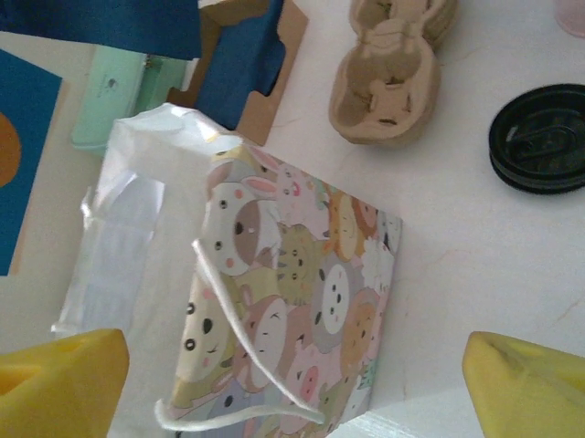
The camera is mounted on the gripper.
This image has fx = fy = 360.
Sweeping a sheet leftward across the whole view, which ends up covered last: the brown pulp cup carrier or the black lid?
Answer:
The brown pulp cup carrier.
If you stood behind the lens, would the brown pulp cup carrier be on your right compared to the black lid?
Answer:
No.
